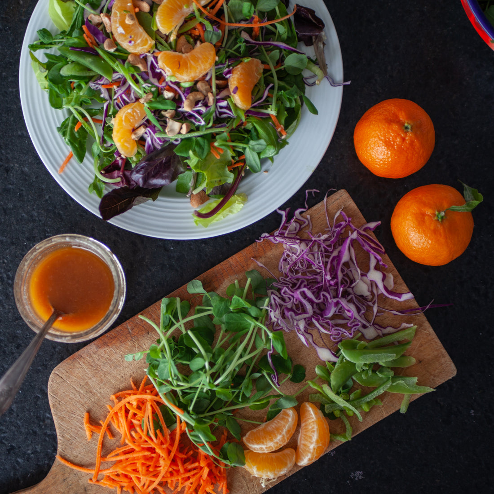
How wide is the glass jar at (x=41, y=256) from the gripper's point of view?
About 3.1 inches
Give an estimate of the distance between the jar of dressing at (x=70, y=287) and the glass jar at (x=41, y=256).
About 1.2 inches
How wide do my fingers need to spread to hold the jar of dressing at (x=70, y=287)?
About 3.2 inches
